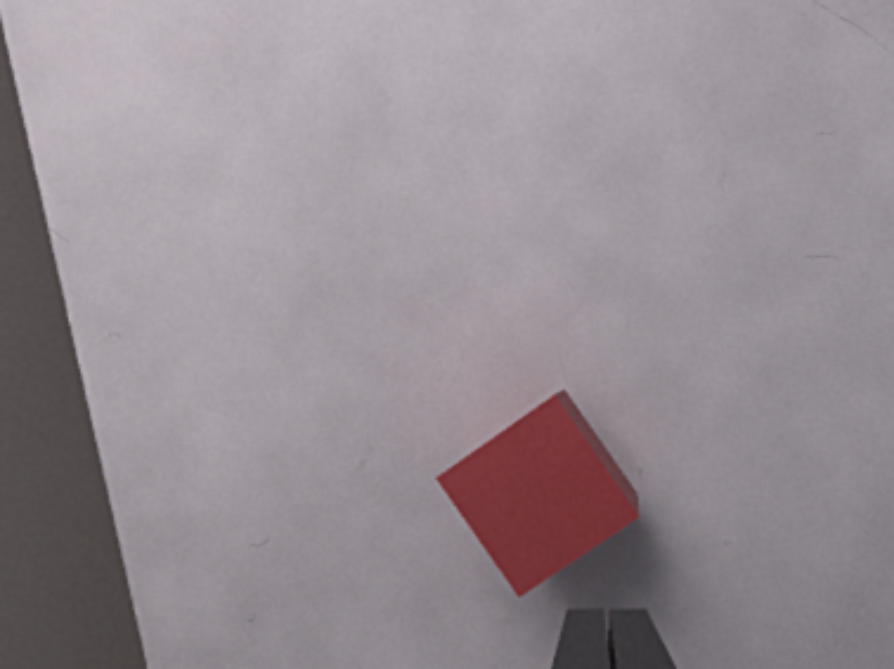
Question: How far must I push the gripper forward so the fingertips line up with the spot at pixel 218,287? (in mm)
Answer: 162

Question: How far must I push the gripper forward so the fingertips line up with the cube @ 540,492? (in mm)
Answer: 90

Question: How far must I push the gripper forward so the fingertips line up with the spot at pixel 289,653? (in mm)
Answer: 114

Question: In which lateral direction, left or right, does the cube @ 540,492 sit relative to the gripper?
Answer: left

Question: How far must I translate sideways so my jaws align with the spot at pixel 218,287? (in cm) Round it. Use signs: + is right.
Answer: -12

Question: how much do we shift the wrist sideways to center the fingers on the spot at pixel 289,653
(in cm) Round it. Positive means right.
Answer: -10

